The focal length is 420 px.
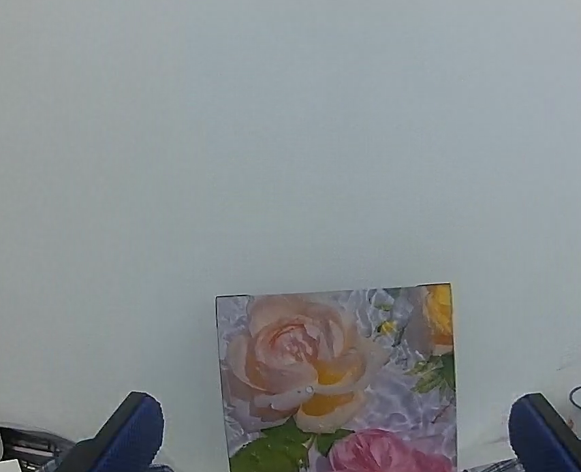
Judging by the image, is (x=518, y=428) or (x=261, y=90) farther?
(x=261, y=90)

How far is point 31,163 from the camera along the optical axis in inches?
20.35

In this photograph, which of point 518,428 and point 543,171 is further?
point 543,171

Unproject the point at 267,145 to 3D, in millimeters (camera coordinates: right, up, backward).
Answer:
(-31, 117, -533)

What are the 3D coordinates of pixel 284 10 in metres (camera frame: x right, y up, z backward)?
(-0.016, 0.315, -0.524)

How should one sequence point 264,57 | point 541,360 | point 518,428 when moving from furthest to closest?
point 541,360 > point 264,57 > point 518,428

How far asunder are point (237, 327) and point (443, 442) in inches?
11.89

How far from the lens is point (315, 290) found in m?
0.54

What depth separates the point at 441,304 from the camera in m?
0.50

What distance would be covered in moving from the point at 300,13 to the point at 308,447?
572 millimetres

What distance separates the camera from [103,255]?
529 mm

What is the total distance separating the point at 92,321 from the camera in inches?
20.96

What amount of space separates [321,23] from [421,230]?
320mm

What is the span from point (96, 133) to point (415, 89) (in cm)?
44.0

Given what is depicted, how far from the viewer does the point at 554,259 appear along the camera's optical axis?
1.838 ft

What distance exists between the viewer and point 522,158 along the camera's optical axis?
550 millimetres

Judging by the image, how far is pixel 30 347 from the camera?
529 mm

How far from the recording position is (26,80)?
1.665 feet

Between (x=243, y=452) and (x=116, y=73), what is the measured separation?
53.0 centimetres

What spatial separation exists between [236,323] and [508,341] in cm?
40.9

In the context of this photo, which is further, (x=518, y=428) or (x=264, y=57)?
(x=264, y=57)

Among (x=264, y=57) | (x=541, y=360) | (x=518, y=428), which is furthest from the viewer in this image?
(x=541, y=360)

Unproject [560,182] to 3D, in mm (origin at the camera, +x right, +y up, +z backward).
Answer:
(419, 94, -554)
